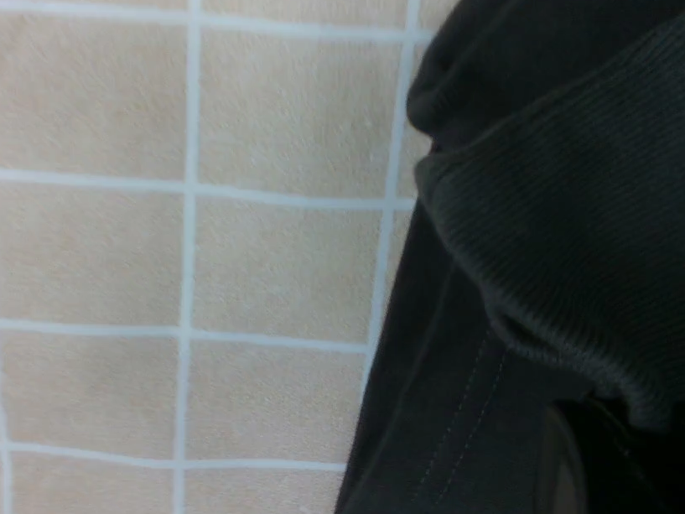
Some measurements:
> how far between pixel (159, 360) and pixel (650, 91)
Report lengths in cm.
The distance is about 13.0 cm.
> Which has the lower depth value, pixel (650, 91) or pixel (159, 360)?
Pretty sure it's pixel (650, 91).
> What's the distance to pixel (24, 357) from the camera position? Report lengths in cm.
It's roughly 19.5 cm from the lens.
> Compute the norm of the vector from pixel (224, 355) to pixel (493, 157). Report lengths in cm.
Around 9.5 cm, point to point.
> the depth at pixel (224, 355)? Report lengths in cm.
It's about 19.5 cm away.
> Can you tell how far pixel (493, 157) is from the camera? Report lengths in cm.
The depth is 13.2 cm.
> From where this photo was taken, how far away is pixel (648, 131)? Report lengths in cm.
The camera is 14.3 cm from pixel (648, 131).
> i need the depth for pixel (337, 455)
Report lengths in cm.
It's about 20.6 cm away.
